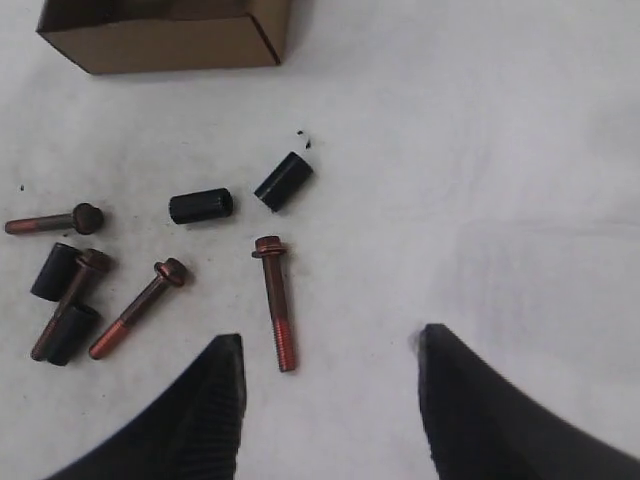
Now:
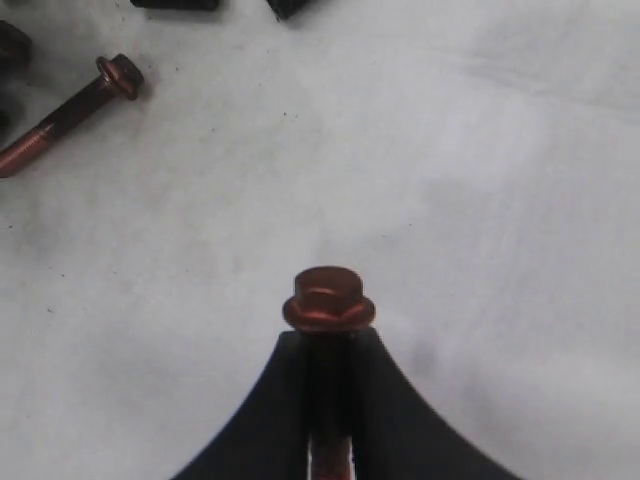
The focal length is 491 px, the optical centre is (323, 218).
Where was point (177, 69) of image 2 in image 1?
[209, 259]
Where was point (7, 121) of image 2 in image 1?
[100, 317]
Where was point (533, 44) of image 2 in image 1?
[455, 191]
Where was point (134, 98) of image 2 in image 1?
[182, 285]
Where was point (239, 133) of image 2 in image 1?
[255, 296]
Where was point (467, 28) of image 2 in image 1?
[404, 190]
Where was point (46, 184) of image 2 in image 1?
[126, 359]
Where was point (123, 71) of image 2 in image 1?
[172, 269]
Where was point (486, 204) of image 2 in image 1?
[449, 316]
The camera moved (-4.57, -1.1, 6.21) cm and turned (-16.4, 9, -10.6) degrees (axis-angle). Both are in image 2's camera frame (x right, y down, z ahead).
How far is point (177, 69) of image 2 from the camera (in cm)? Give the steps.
In image 1: (209, 259)
Lens distortion: small
Without the rotation = (209, 259) rotated by (16.4, -9, 10.6) degrees = (127, 85)
Parallax in x = 127 − 177 = -50 px
Pixels from centre = 127 − 323 = -196 px
Depth = (focal length × move right − pixels from centre × move ahead) / parallax = (491 × (-4.57) − (-196) × 6.21) / (-50) = (-2243.87 − (-1217.16)) / (-50) = -1026.71 / (-50) = 20.5 cm
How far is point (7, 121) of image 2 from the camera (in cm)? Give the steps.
In image 1: (100, 317)
Lens distortion: small
Without the rotation = (100, 317) rotated by (16.4, -9, 10.6) degrees = (-2, 124)
Parallax in x = -2 − 7 = -9 px, too small to triangulate
Estimated depth ≈ 20.5 cm
